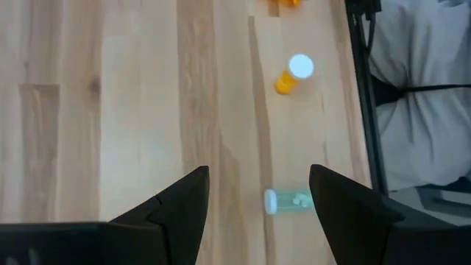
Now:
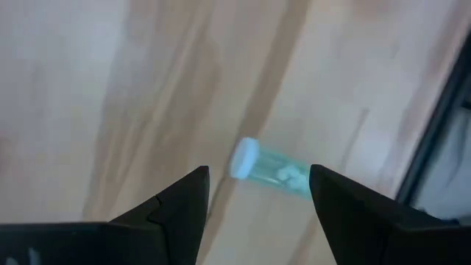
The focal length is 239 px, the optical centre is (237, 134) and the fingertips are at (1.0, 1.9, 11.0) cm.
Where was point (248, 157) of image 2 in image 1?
[272, 200]
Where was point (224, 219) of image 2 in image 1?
[276, 243]
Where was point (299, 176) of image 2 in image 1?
[305, 197]
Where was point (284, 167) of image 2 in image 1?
[295, 197]
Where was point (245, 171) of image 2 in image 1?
[274, 208]
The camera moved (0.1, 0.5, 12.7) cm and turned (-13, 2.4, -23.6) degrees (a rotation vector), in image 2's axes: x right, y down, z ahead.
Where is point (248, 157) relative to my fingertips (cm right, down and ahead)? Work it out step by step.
Match in image 1: (272, 200)
Lens distortion: small
Corrected for the turn = (272, 200) rotated by (13, -2.4, 23.6) degrees = (244, 152)
Parallax in y = 152 - 157 = -5 px, too small to triangulate
Estimated depth: about 15.6 cm
Right of the camera = (x - centre x) * depth / focal length = (248 - 237) * 15.6 / 239 = 0.7 cm
Down from the camera = (y - centre y) * depth / focal length = (157 - 134) * 15.6 / 239 = 1.5 cm
Offset = (right, down, depth) - fingertips = (0.7, 1.5, 15.6) - (1.0, 1.9, 11.0) = (-0.3, -0.4, 4.6) cm
Is that point where the fingertips would close? no
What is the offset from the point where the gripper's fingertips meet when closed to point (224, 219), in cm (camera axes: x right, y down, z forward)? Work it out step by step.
Match in image 1: (276, 243)
Lens distortion: small
Corrected for the turn = (276, 243) rotated by (13, -2.4, 23.6) degrees = (231, 188)
Parallax in y = 188 - 219 = -31 px
Pixels from centre = 188 - 134 = 54 px
Depth = (focal length * move down - pixels from centre * move ahead) / parallax = (239 * 0.5 - 54 * 12.7) / (-31) = (119.5 - 685.8) / (-31) = -566.3 / (-31) = 18.3 cm
Right of the camera = (x - centre x) * depth / focal length = (224 - 237) * 18.3 / 239 = -1.0 cm
Down from the camera = (y - centre y) * depth / focal length = (219 - 134) * 18.3 / 239 = 6.5 cm
Offset = (right, down, depth) - fingertips = (-1.0, 6.5, 18.3) - (1.0, 1.9, 11.0) = (-2.0, 4.6, 7.3) cm
Is that point where the fingertips would close? no
